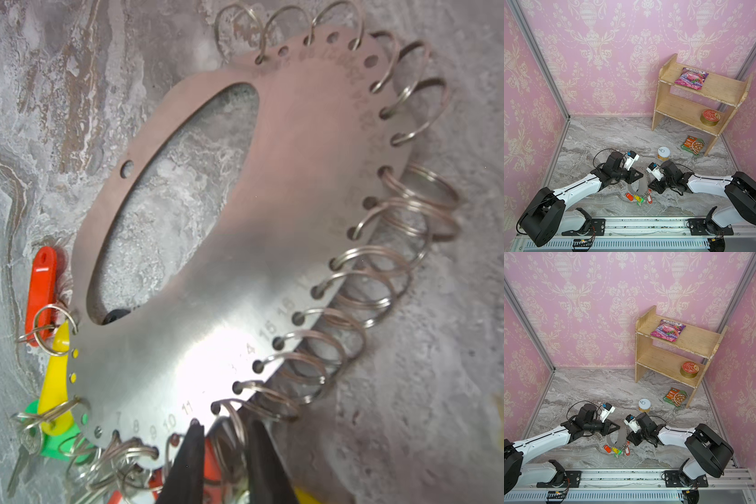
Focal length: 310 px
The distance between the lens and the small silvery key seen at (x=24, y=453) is one hundred fifty-five millimetres.
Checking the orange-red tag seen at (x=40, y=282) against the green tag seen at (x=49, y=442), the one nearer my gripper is the green tag.
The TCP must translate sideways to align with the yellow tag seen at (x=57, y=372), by seventy-six millimetres left.
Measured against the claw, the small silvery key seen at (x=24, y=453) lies left.
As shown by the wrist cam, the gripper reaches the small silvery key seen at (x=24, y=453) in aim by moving down.
